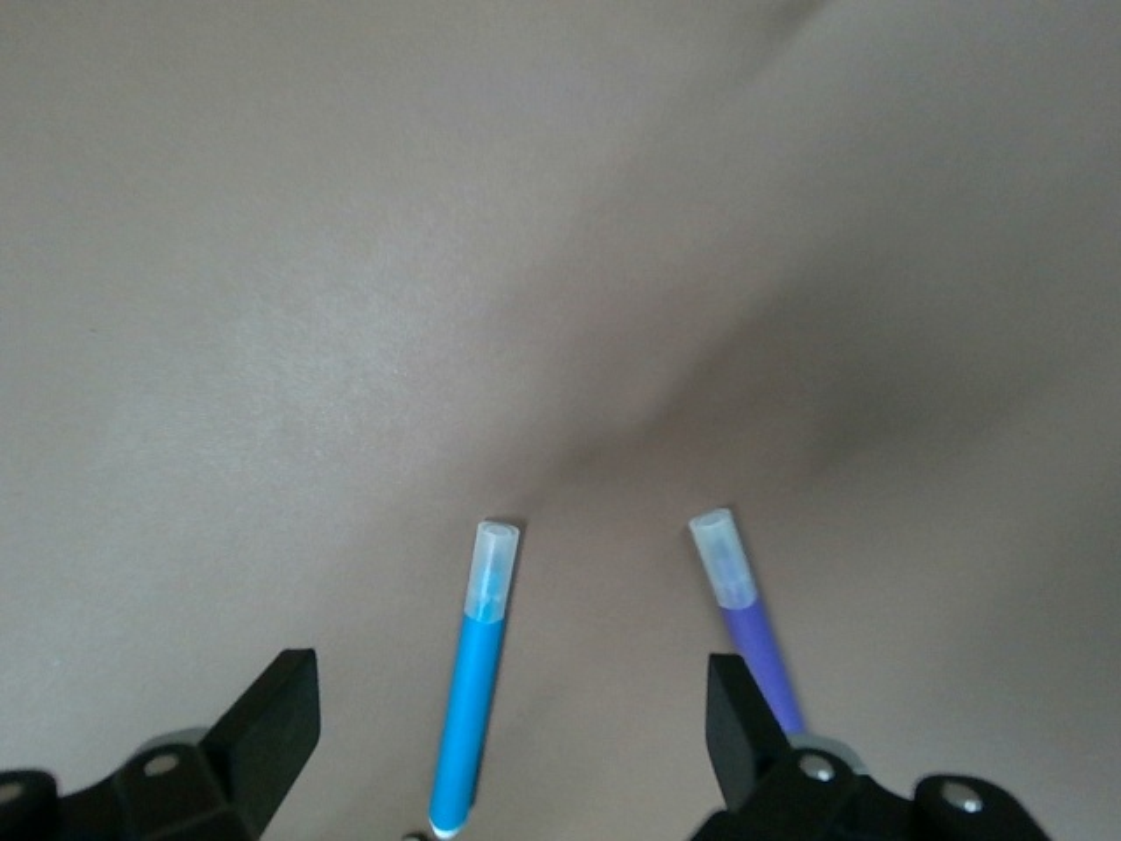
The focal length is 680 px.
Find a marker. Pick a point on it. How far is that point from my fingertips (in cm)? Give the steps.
Where the fingertips would meet: pixel (520, 670), depth ≈ 16.4 cm
Marker: pixel (496, 538), depth ≈ 24.9 cm
Ahead = object depth - fingertip depth = 24.9 - 16.4 = 8.5 cm
Right of the fingertips ≈ -1.4 cm
Down from the fingertips ≈ -1.7 cm
Distance = √(ahead² + right² + down²) = √(8.5² + (-1.4)² + (-1.7)²) = 8.8 cm
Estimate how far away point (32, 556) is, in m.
0.26
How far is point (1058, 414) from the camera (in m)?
0.25
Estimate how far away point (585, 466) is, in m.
0.25
